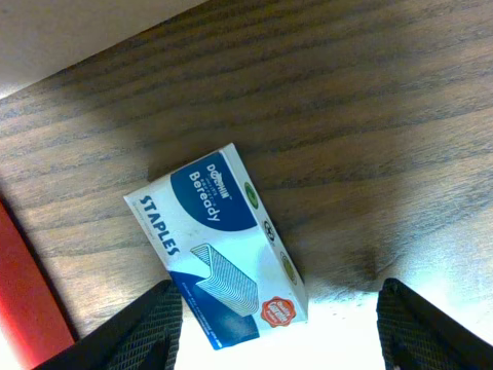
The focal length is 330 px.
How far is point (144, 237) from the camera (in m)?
0.104
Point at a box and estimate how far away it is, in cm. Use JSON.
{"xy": [199, 212], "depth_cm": 8.3}
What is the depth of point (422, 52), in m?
0.086
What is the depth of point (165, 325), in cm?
8.2
